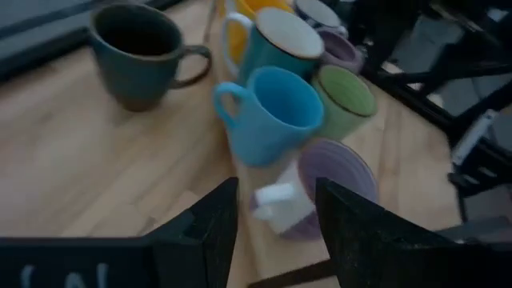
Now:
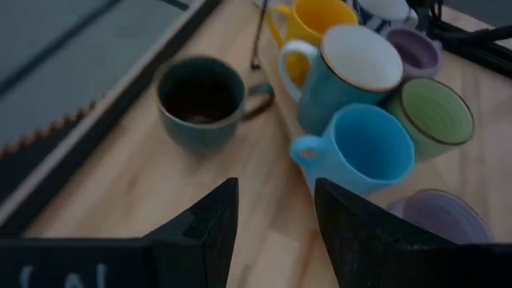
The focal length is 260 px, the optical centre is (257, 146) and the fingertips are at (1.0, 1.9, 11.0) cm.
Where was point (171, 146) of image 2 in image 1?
[102, 94]
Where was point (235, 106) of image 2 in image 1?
[172, 48]
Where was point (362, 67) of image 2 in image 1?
[288, 38]
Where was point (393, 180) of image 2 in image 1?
[302, 127]
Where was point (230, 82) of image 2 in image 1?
[169, 29]
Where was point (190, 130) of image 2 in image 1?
[122, 57]
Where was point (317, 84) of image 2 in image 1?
[249, 50]
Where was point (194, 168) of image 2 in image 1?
[120, 120]
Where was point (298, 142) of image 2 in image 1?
[220, 86]
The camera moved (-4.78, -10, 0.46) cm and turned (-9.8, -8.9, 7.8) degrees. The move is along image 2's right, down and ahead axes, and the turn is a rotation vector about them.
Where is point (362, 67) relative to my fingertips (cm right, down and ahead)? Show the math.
In image 1: (288, 38)
Lens distortion: small
With the camera's turn undone = (288, 38) rotated by (9.8, 8.9, -7.8) degrees = (315, -30)
Shift in y = -30 - 67 = -97 px
Pixels from centre = -30 - 146 = -176 px
Depth = (focal length * move down - pixels from centre * move ahead) / shift = (260 * (-10) - (-176) * 0.46) / (-97) = (-2600 - (-80.96)) / (-97) = -2519.04 / (-97) = 26.0 cm
Right of the camera = (x - centre x) * depth / focal length = (362 - 257) * 26.0 / 260 = 10.5 cm
Down from the camera = (y - centre y) * depth / focal length = (67 - 146) * 26.0 / 260 = -7.9 cm
From the fingertips = (right, down, depth) - fingertips = (10.5, -7.9, 26.0) - (1.0, 1.9, 11.0) = (9.5, -9.8, 15.0) cm
Between the fingers? no
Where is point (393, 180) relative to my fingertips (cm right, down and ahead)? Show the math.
In image 1: (302, 127)
Lens distortion: small
With the camera's turn undone = (302, 127) rotated by (9.8, 8.9, -7.8) degrees = (341, 70)
Shift in y = 70 - 180 = -110 px
Pixels from centre = 70 - 146 = -76 px
Depth = (focal length * move down - pixels from centre * move ahead) / shift = (260 * (-10) - (-76) * 0.46) / (-110) = (-2600 - (-34.96)) / (-110) = -2565.04 / (-110) = 23.3 cm
Right of the camera = (x - centre x) * depth / focal length = (393 - 257) * 23.3 / 260 = 12.2 cm
Down from the camera = (y - centre y) * depth / focal length = (180 - 146) * 23.3 / 260 = 3.0 cm
From the fingertips = (right, down, depth) - fingertips = (12.2, 3.0, 23.3) - (1.0, 1.9, 11.0) = (11.2, 1.1, 12.3) cm
Between the fingers? no
